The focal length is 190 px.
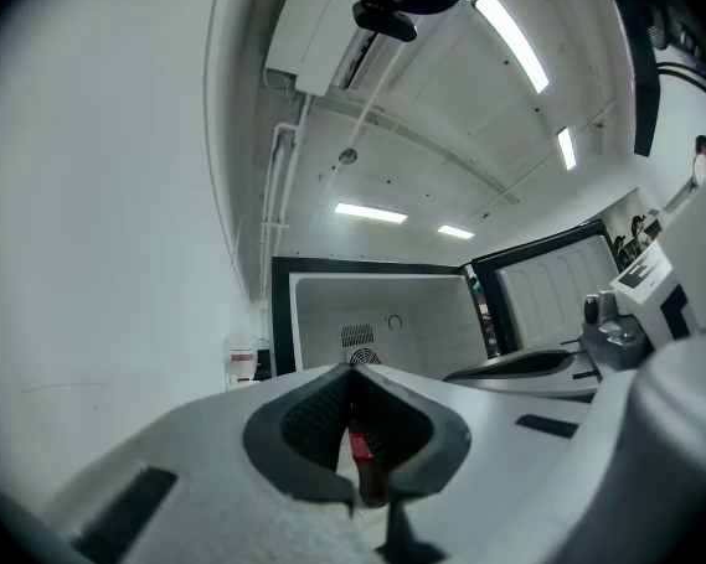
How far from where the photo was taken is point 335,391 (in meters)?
0.090

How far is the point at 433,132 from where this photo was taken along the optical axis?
1590 mm

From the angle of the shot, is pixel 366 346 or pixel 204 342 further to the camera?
pixel 204 342

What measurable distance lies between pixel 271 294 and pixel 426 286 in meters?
0.297

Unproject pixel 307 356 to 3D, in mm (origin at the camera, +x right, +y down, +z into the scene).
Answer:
(-98, 161, 385)

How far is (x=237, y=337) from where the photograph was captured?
137.5 cm

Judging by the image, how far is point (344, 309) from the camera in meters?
0.433

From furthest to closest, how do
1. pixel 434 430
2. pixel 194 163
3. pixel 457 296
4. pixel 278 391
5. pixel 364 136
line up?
pixel 364 136 > pixel 194 163 > pixel 457 296 > pixel 278 391 > pixel 434 430

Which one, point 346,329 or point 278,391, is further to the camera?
point 346,329

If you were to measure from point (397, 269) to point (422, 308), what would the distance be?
220 millimetres

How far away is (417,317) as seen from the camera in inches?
19.25

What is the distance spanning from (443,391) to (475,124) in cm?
261.9

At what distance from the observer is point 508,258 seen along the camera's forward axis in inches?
13.09

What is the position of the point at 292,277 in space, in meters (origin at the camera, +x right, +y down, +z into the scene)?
(-0.074, -0.006, 0.223)

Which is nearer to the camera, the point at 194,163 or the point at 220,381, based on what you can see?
the point at 194,163

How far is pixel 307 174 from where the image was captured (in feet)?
6.379

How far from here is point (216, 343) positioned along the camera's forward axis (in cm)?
110.3

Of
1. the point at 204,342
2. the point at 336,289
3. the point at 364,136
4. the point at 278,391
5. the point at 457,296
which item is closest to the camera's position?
the point at 278,391

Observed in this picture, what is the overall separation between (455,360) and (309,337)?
34.0 cm

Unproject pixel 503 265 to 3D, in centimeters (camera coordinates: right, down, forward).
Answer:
(31.5, -3.1, 33.2)

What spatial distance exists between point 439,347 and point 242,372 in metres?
1.508

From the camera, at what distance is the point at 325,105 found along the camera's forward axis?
4.200 feet

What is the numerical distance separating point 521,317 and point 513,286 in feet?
0.212
